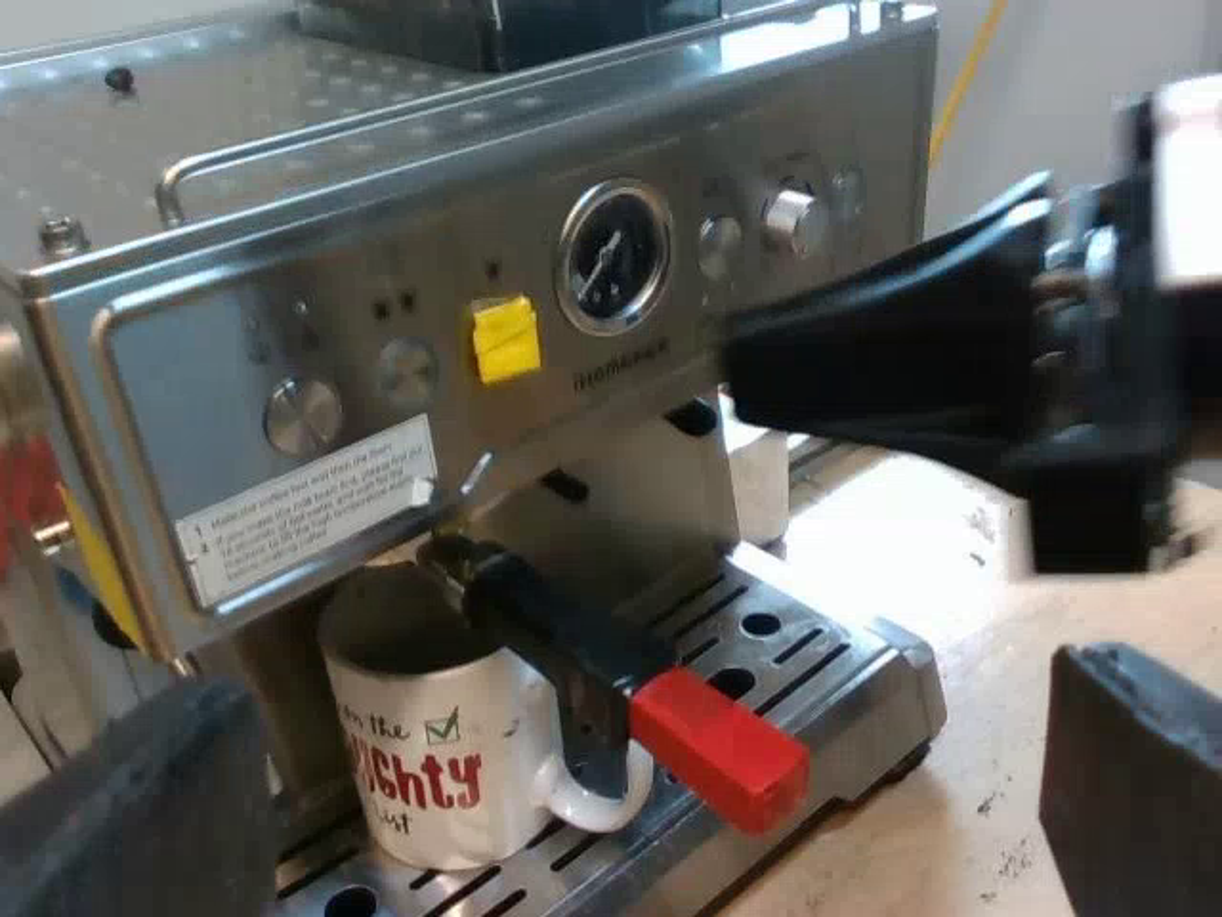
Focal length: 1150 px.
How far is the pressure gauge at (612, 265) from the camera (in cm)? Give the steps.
True size ≈ 4.4 cm
Opposite edges: (608, 335), (617, 181)
Size in the image = sqrt((617 - 608)^2 + (335 - 181)^2) = 154 px
Depth = focal length * true size / size in the image = 1150 * 4.4 / 154 = 32.9 cm
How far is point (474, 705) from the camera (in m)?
0.394
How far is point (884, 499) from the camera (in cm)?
73.0
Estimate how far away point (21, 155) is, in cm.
30.5
